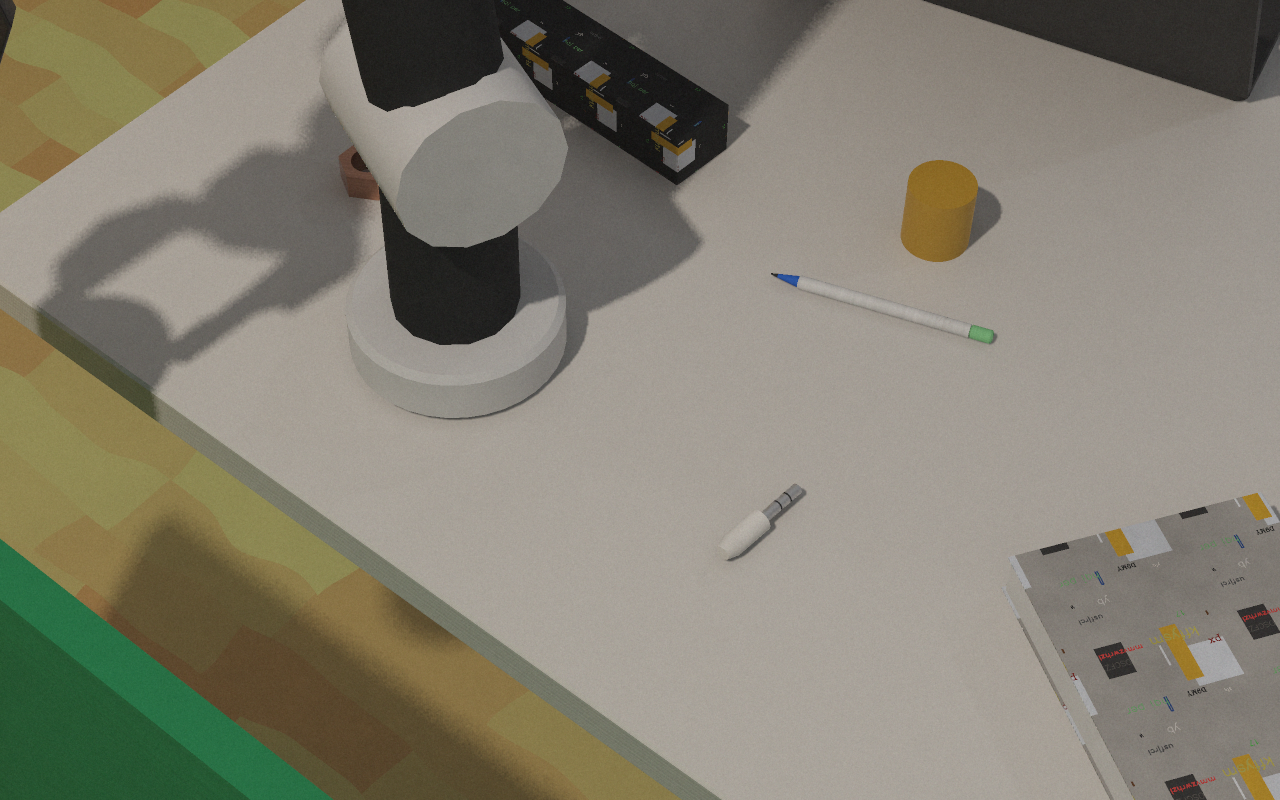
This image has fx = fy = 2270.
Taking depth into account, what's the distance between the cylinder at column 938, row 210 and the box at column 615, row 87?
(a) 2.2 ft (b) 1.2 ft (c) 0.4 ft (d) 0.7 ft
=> d
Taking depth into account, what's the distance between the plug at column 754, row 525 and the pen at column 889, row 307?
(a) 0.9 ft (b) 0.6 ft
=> b
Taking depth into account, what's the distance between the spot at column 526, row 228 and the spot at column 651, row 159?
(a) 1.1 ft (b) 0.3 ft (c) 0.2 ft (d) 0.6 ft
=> b
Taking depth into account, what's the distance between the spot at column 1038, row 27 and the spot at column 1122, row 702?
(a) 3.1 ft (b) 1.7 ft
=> b
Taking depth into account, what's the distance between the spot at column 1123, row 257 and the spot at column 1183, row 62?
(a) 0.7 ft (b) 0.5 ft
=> b
